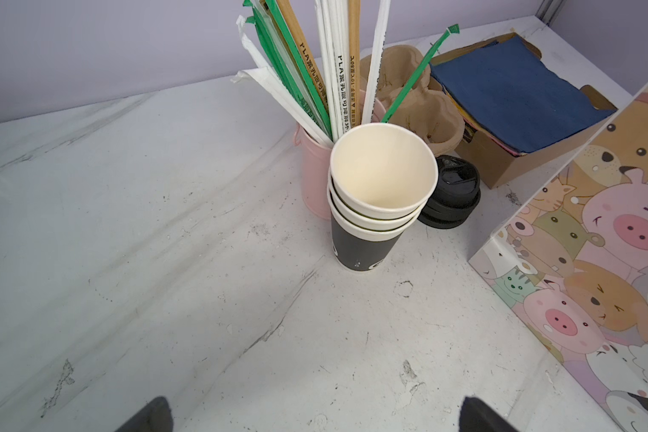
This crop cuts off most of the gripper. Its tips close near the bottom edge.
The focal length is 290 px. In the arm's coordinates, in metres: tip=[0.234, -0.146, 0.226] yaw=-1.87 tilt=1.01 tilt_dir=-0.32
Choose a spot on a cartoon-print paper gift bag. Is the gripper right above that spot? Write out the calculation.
Cartoon-print paper gift bag: at (609, 264)
Spot straight below the gripper: (314, 428)
Gap right in the picture ≈ 0.225 m
Gap up in the picture ≈ 0.098 m
Picture right, in the arm's axes = (cos(yaw), sin(yaw)) = (cos(-1.87), sin(-1.87)) = (-0.295, -0.956)
Picture up, in the arm's axes = (-sin(yaw), cos(yaw)) = (0.956, -0.295)
Move = gap right × picture right + gap up × picture up = 0.225 × (-0.295, -0.956) + 0.098 × (0.956, -0.295) = (0.027, -0.244) m
Goal = tip + move = (0.234, -0.146) + (0.027, -0.244) = (0.261, -0.390) m
Length of the move = √(0.027² + (-0.244)²) = 0.245 m
Lined up (within 0.02 m)? 0.245 ≥ 0.02, so no
